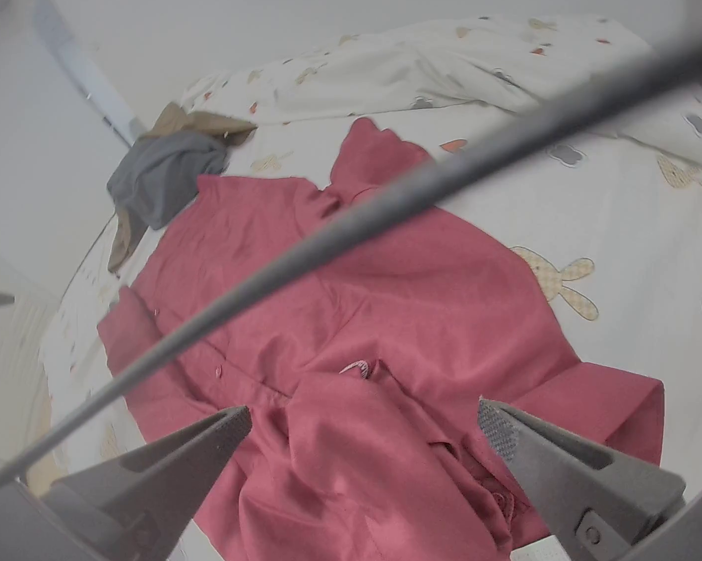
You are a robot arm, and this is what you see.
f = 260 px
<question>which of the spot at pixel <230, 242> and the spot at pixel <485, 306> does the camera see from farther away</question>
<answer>the spot at pixel <230, 242></answer>
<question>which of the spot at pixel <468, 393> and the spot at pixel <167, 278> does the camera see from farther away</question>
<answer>the spot at pixel <167, 278></answer>
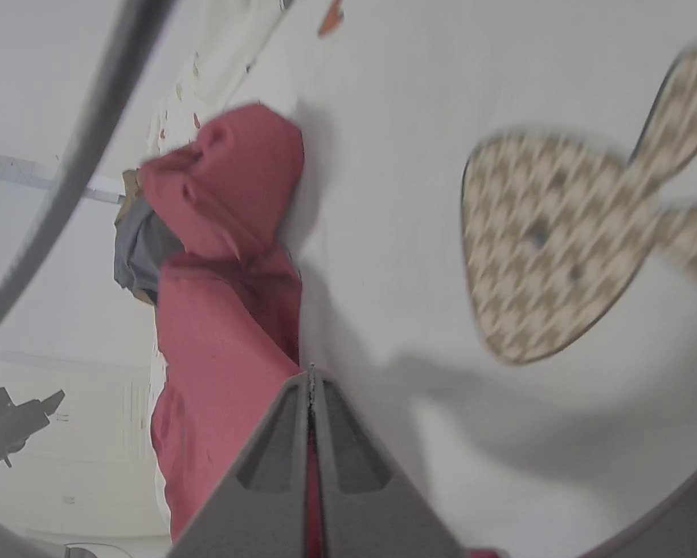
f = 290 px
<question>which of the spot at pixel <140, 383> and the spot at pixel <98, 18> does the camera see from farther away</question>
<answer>the spot at pixel <140, 383></answer>
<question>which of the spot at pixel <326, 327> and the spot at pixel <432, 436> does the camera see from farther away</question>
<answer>the spot at pixel <326, 327></answer>
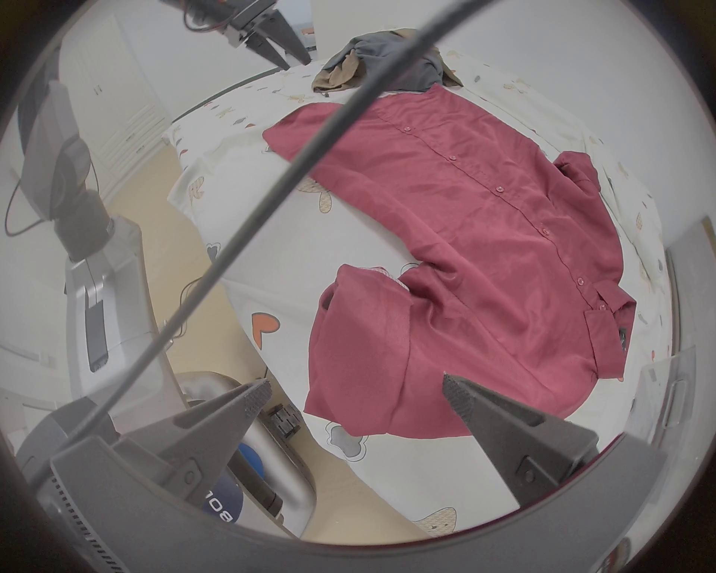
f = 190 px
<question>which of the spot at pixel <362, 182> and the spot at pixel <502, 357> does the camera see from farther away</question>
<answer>the spot at pixel <362, 182></answer>
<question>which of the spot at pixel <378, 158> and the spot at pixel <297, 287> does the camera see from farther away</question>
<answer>the spot at pixel <378, 158></answer>
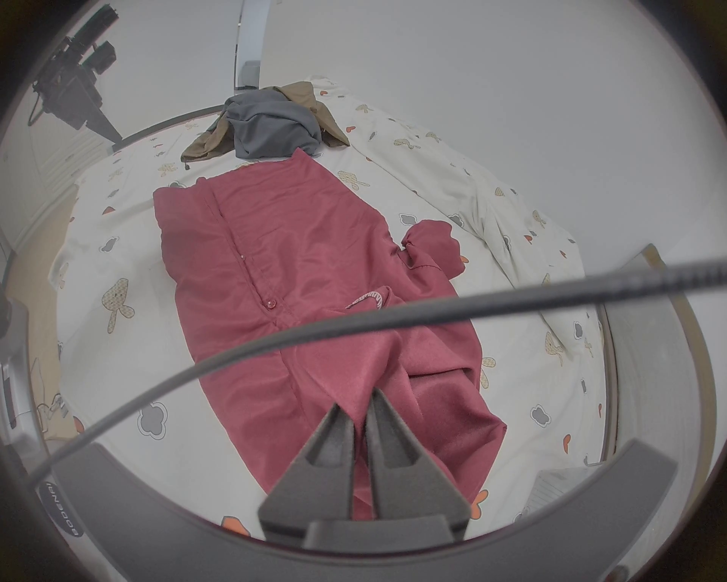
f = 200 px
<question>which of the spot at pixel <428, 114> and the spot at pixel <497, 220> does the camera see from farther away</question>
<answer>the spot at pixel <428, 114></answer>
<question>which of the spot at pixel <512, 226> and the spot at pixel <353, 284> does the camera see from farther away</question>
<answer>the spot at pixel <512, 226></answer>
